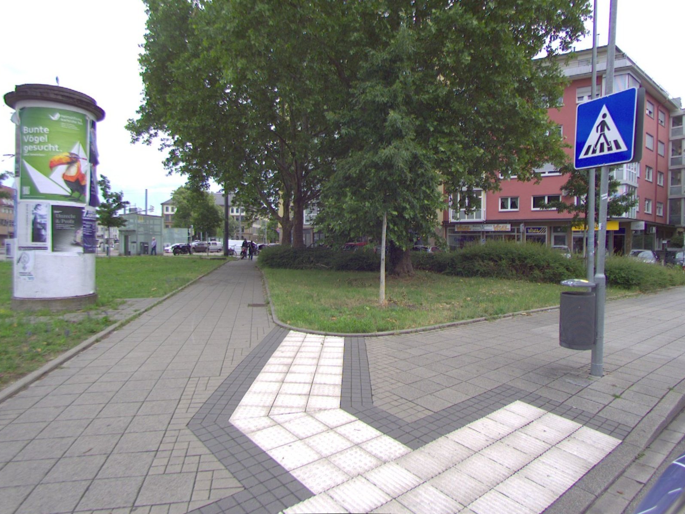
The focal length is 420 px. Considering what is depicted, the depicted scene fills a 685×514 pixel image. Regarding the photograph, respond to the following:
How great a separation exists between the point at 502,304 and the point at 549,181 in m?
31.9

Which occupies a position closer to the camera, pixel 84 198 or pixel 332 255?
pixel 84 198

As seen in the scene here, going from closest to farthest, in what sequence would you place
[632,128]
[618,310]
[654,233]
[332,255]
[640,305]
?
[632,128] < [618,310] < [640,305] < [332,255] < [654,233]

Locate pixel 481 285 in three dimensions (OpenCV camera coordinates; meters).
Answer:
(4.94, 0.96, 15.03)

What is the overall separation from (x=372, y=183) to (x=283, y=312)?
306cm

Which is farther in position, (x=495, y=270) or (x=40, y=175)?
(x=495, y=270)

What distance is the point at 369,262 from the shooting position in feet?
67.9

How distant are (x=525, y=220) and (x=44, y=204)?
36.7m

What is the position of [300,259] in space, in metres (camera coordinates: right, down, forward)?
(-2.26, 0.13, 23.14)

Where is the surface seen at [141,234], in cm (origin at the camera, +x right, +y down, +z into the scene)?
(-2103, -228, 4468)

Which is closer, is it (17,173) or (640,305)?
(17,173)

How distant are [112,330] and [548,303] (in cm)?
948

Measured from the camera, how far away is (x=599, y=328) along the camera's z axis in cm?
757

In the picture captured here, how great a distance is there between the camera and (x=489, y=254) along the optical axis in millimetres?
18071

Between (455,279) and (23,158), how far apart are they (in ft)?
45.0

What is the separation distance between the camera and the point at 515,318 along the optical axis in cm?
831

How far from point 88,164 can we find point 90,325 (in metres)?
3.66

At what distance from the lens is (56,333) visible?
19.8ft

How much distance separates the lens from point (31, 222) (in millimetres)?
7958

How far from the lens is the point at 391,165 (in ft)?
27.8

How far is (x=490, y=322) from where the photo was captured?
7.78 meters

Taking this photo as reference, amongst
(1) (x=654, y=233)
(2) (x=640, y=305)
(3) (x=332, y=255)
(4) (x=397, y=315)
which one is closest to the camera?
(4) (x=397, y=315)

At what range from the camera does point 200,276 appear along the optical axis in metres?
17.0
